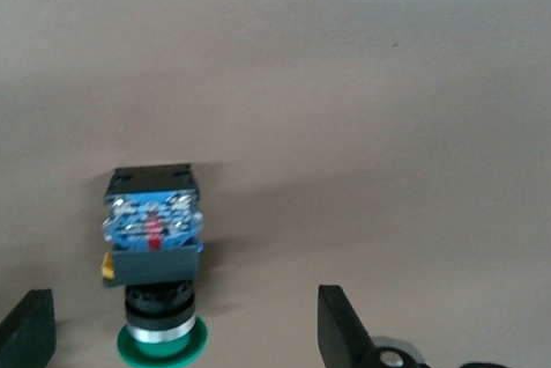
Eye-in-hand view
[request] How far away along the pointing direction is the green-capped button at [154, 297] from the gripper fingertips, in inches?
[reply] 0.4
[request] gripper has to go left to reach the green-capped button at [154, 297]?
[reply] yes
